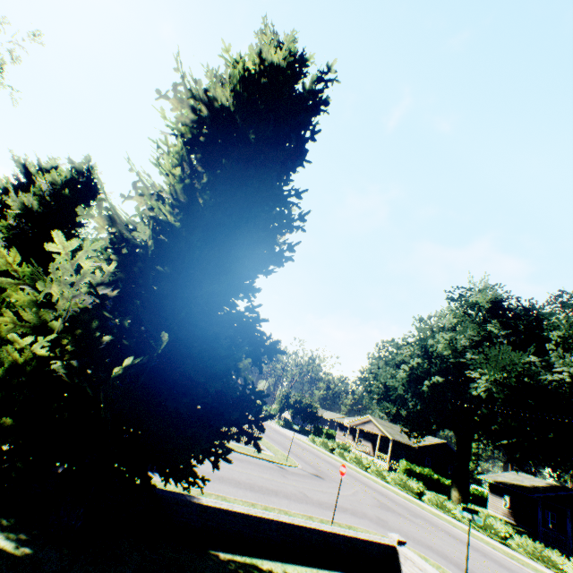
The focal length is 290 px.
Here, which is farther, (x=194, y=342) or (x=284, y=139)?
(x=284, y=139)

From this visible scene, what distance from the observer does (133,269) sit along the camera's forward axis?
6.55 metres

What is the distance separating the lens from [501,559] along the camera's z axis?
16422 mm

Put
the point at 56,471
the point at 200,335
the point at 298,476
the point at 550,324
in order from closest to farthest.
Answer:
the point at 200,335 < the point at 56,471 < the point at 298,476 < the point at 550,324

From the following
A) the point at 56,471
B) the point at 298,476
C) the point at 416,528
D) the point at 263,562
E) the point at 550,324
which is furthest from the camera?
the point at 550,324

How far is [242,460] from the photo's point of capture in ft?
58.7

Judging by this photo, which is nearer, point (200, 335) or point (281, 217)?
point (200, 335)

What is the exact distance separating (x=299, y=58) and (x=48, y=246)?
1014cm

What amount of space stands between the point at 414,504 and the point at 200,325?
26.2m

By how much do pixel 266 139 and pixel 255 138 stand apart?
1.57 feet

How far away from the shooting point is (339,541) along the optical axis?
9.27m

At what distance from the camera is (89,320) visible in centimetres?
573

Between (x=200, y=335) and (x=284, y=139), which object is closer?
(x=200, y=335)

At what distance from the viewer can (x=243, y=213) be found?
7777 mm

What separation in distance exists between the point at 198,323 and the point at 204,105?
5766 millimetres

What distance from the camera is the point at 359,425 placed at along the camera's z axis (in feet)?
157

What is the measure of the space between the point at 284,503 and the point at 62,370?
12471 millimetres

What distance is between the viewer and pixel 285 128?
8.74 metres

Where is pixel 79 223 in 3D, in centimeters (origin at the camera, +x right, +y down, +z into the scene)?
(-1573, -479, 2175)

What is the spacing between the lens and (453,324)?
114 feet

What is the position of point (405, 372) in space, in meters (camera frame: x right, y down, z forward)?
(12.00, 8.65, 28.98)

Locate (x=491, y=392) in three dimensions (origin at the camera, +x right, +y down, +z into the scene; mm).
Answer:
(17584, 9119, 24625)

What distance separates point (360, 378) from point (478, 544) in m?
24.4
